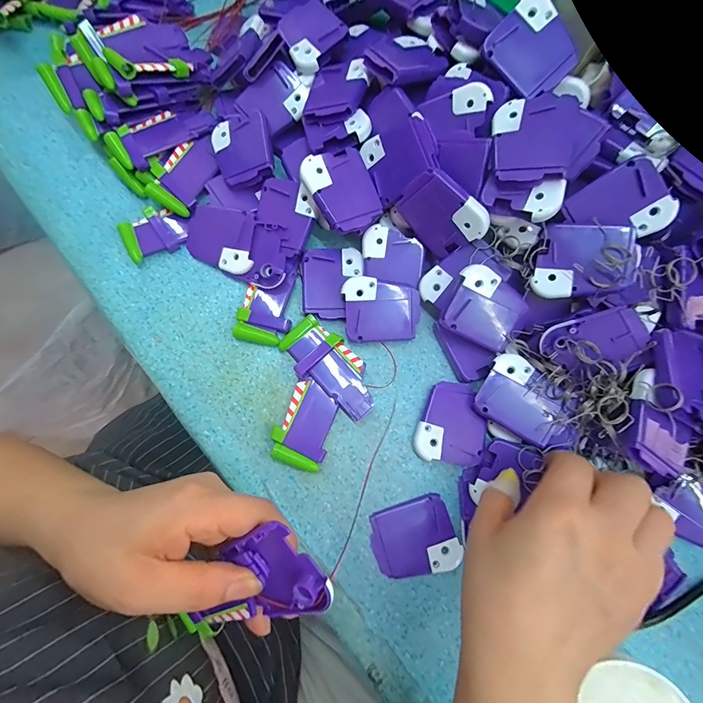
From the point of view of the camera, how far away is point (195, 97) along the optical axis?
33.5 centimetres

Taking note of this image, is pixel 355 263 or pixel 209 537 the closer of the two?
pixel 209 537

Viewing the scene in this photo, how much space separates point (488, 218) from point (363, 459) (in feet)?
0.664

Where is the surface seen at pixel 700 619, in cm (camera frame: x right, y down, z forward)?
(25.2, 19.3, 27.6)

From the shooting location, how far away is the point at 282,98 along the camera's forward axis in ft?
1.057

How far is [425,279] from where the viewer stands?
304mm

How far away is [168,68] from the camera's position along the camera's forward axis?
0.306 metres

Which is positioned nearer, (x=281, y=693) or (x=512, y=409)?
(x=512, y=409)

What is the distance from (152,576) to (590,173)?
0.374 m

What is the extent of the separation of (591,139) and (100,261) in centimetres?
39.2

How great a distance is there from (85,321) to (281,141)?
52.1cm

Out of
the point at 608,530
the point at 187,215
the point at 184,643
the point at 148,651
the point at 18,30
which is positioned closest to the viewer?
the point at 608,530

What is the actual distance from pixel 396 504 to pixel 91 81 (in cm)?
44.4

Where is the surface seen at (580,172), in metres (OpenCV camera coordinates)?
(0.165, -0.129, 0.269)

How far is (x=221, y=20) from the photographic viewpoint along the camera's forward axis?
0.367 m

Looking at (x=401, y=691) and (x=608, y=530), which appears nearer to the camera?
(x=608, y=530)

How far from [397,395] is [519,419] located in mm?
92

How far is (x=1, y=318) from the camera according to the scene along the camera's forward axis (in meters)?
0.743

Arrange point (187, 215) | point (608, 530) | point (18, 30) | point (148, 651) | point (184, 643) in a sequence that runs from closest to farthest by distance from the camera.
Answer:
1. point (608, 530)
2. point (148, 651)
3. point (184, 643)
4. point (187, 215)
5. point (18, 30)

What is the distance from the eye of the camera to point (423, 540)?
278 millimetres

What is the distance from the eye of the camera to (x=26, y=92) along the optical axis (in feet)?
1.163

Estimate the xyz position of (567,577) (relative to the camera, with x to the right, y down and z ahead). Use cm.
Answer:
(10.3, 10.7, 18.1)

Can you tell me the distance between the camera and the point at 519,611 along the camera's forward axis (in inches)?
7.19
